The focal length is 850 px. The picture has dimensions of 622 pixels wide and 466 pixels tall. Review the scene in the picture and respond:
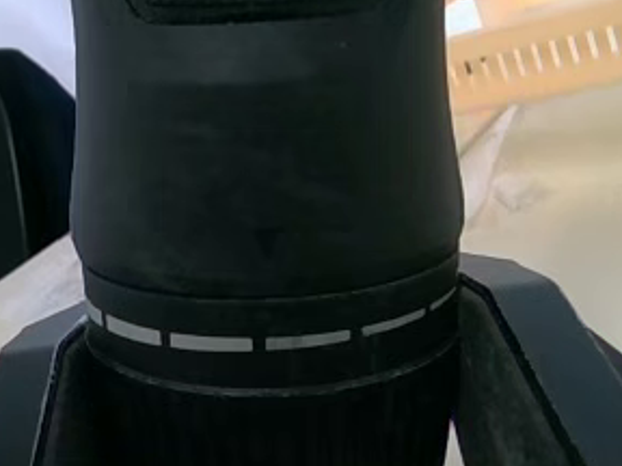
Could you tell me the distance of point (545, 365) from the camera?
71 mm

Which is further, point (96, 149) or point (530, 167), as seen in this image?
point (530, 167)

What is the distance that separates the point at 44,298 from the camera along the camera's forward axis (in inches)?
24.24

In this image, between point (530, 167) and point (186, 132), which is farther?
point (530, 167)

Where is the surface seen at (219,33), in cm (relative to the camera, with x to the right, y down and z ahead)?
(-0.7, -1.6, 6.7)

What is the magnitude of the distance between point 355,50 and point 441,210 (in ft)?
0.055

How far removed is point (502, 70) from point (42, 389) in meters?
0.418

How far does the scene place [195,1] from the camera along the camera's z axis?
66 mm

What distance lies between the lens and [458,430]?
0.089 metres

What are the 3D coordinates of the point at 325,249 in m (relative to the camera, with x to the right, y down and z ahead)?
(0.001, 0.001, 0.070)

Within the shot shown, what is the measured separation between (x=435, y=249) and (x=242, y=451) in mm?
25

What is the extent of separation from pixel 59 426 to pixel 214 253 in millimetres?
20

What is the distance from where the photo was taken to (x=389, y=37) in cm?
7.0

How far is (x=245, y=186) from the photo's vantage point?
0.068 meters

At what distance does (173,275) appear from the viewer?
0.071 metres

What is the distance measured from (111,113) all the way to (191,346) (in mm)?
21

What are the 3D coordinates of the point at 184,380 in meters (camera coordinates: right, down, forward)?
(-0.011, 0.013, 0.073)

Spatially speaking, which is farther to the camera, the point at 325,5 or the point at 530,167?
the point at 530,167

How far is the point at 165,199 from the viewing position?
70 millimetres

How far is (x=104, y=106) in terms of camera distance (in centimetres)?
7.2

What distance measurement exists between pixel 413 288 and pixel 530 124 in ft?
1.541
